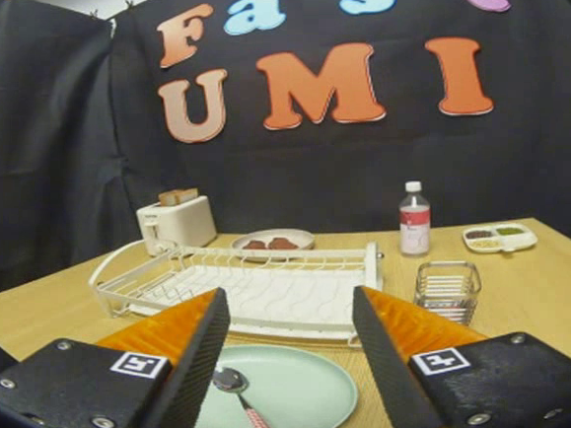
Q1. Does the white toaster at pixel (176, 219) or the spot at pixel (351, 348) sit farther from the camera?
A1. white toaster at pixel (176, 219)

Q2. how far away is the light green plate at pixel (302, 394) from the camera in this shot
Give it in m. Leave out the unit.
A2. 0.282

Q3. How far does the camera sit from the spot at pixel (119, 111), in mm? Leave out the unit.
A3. 1190

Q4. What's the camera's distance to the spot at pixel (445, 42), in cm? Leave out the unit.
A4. 71.6

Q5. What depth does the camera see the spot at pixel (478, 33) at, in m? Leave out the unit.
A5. 0.669

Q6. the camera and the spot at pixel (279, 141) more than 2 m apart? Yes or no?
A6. no

